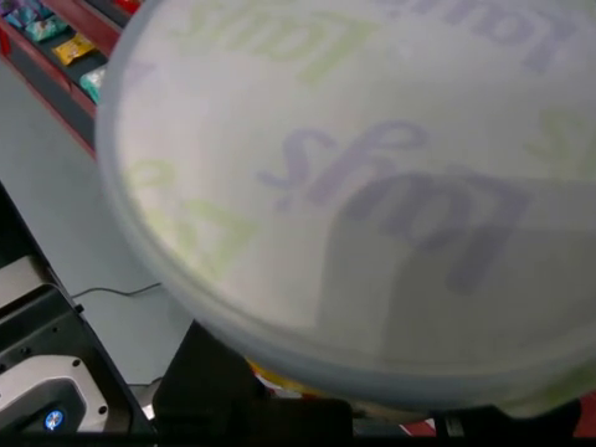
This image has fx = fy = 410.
Q: Can you tell how far the spot at pixel (8, 369) is from the camera?
1) 111 cm 2) 41 cm 3) 67 cm 4) 24 cm
A: 2)
Q: distance camera the spot at pixel (42, 350)
1) 42 cm 2) 81 cm
A: 1)
Q: How far does the camera sit from the spot at pixel (82, 175)?
1) 159 cm 2) 271 cm 3) 94 cm
A: 1)
Q: For this photo, is the spot at pixel (68, 36) or the spot at pixel (24, 150) closer to the camera?
1) the spot at pixel (68, 36) 2) the spot at pixel (24, 150)
A: 1)
Q: Which sits further from the lens, the spot at pixel (71, 195) or the spot at pixel (20, 77)?
1) the spot at pixel (71, 195) 2) the spot at pixel (20, 77)
A: 2)
Q: What distance separates the spot at pixel (20, 77) from the spot at pixel (71, 195)?
1) 239 cm 2) 75 cm 3) 426 cm 4) 134 cm
A: 2)
Q: What's the spatial distance between the spot at pixel (8, 369) and the spot at pixel (42, 350)?
1) 2 cm 2) 3 cm 3) 5 cm
A: 2)
Q: How much is the distance from the spot at pixel (68, 36) to the spot at pixel (24, 150)?
1) 35 cm 2) 72 cm
A: 2)
